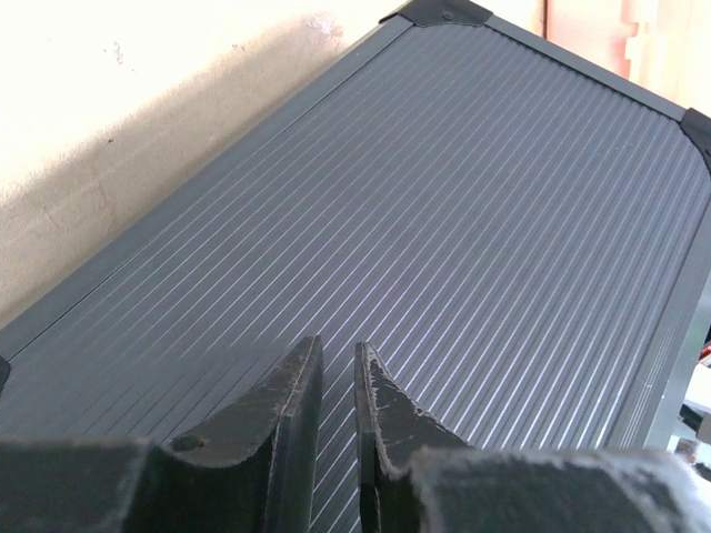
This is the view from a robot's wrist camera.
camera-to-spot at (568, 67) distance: 255 mm
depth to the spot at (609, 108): 244 mm
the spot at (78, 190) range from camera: 240 mm
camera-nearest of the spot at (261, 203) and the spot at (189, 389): the spot at (189, 389)
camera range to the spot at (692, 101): 502 mm
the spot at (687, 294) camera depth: 199 mm
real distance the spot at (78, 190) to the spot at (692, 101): 580 mm
